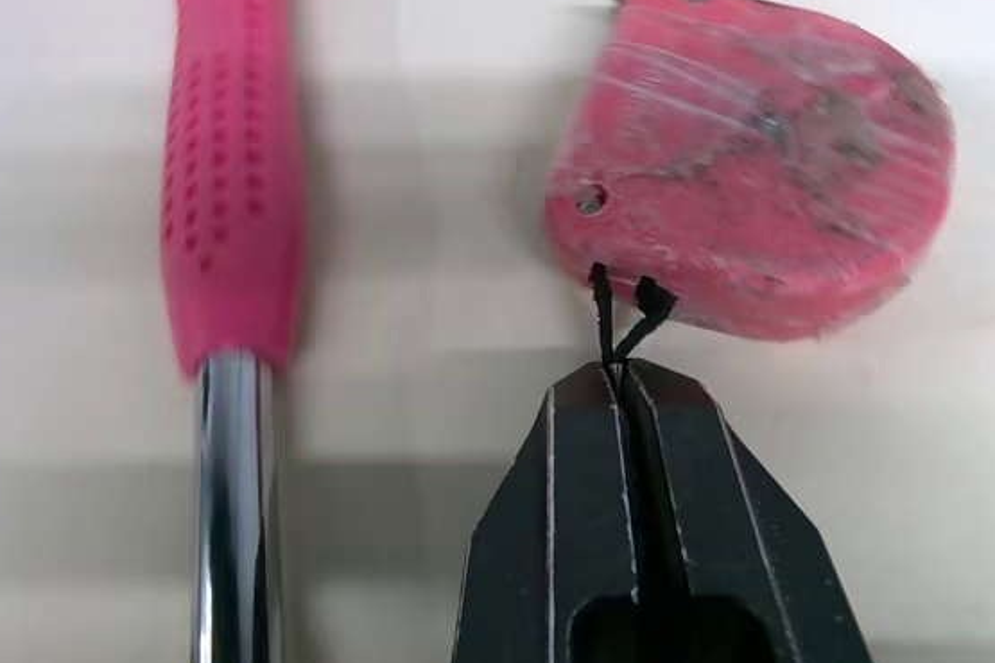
The span of the pink tape measure at column 761, row 185 from edge to edge is 5.3 centimetres.
Straight-line distance, the pink tape measure at column 761, row 185 to the hammer at column 233, row 185: 7.8 centimetres.
